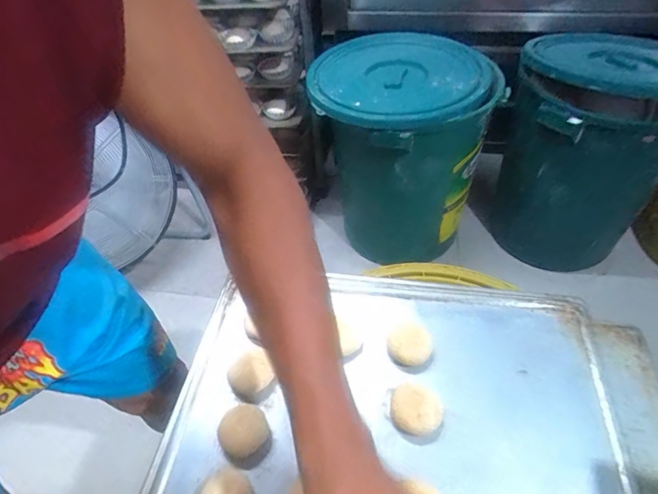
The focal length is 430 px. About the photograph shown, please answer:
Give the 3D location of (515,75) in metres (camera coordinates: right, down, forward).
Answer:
(0.455, -0.417, 1.050)

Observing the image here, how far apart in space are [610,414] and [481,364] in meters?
0.130

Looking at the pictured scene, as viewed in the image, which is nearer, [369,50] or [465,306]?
[465,306]

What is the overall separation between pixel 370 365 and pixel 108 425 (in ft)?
2.579

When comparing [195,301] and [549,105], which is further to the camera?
[195,301]

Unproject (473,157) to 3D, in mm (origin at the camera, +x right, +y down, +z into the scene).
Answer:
(349, -218, 1044)

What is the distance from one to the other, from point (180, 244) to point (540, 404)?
1.187 metres

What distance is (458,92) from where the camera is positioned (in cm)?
95.1

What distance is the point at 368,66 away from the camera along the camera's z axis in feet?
3.422

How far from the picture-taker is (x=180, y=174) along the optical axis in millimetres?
1312

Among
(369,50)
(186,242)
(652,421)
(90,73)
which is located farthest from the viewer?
(186,242)

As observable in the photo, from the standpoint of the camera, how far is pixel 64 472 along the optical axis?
3.126 feet

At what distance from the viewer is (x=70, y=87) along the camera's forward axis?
0.210 metres

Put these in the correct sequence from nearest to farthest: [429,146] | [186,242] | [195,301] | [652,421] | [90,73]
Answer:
[90,73] < [652,421] < [429,146] < [195,301] < [186,242]

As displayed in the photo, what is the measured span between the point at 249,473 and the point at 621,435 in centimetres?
37.7

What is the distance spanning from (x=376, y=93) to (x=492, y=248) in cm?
70.5

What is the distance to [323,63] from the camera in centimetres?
107.6

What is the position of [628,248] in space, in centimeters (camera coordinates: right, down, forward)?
(85.1, 0.5, 122.5)

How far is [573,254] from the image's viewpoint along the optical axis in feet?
4.113

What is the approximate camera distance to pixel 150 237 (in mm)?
1237

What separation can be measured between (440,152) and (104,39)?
0.867 m

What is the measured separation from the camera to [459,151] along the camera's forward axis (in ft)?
3.306

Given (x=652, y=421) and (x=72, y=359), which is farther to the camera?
(x=72, y=359)
